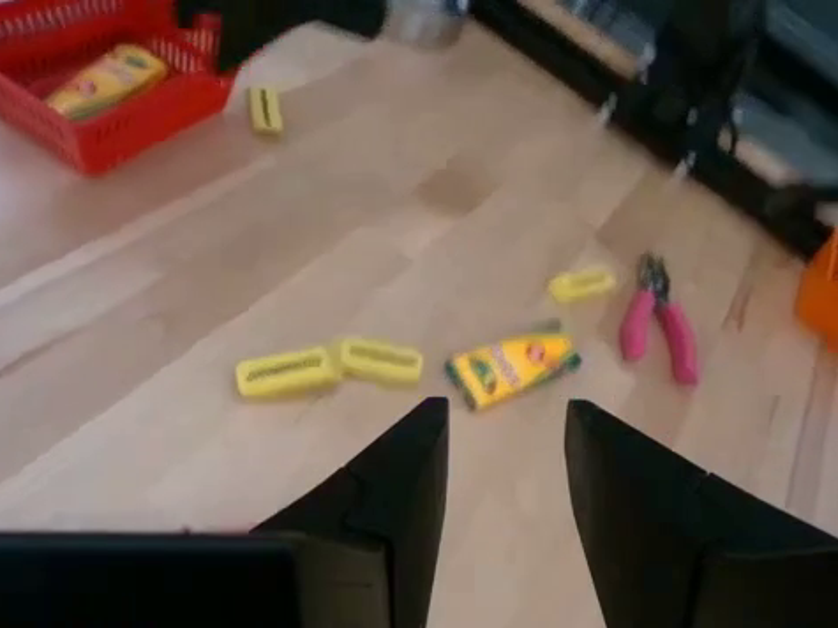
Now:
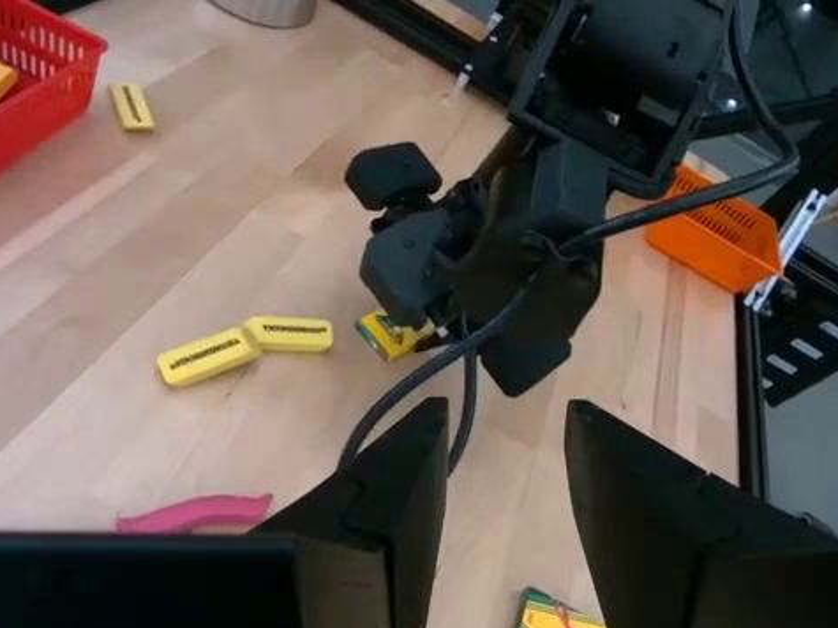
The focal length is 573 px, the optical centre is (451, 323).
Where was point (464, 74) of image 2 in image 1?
[607, 107]
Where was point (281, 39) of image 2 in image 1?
[423, 59]
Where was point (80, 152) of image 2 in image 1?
[208, 148]
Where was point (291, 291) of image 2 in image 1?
[387, 316]
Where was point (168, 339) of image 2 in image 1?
[251, 348]
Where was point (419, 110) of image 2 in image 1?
[553, 141]
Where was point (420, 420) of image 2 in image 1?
on the gripper
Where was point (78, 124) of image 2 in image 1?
[212, 122]
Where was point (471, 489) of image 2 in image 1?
[549, 575]
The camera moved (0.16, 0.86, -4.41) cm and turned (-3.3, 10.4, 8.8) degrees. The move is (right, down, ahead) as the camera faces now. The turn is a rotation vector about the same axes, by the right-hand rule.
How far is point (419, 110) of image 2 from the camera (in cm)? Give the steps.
In image 1: (553, 141)
Lens distortion: small
Without the rotation = (553, 141) rotated by (3.3, -10.4, -8.8) degrees = (418, 101)
Disparity in y = 101 − 110 = -9 px, too small to triangulate
Estimated depth ≈ 63.9 cm
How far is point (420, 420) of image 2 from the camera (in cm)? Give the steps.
In image 1: it moves with the camera, so can't triangulate
Estimated depth ≈ 9.3 cm
